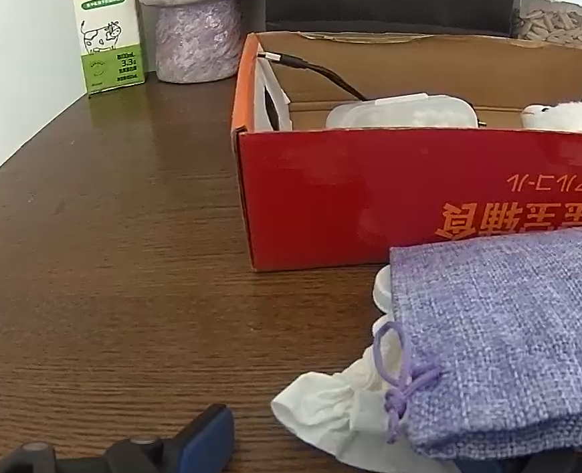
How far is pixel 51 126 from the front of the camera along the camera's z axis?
0.471 meters

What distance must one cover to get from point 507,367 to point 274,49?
349mm

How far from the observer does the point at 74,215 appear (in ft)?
1.003

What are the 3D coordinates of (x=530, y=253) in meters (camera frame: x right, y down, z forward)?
(0.085, 0.005, 0.163)

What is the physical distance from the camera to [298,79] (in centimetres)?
41.3

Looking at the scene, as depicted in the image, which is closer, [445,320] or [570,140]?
[445,320]

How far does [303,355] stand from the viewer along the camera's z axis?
193 millimetres

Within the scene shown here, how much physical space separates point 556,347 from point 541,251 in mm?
63

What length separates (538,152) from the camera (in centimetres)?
20.2

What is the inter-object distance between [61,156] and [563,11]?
1.713ft

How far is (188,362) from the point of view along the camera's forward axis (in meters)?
0.194

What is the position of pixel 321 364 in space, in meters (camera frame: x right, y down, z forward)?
(0.011, 0.049, 0.188)

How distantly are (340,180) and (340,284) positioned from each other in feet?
0.163

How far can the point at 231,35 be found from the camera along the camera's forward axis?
526mm

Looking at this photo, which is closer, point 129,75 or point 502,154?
point 502,154

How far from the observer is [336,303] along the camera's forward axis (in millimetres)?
218

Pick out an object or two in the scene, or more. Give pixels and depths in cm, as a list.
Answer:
- purple pouch (562,335): 11.4 cm
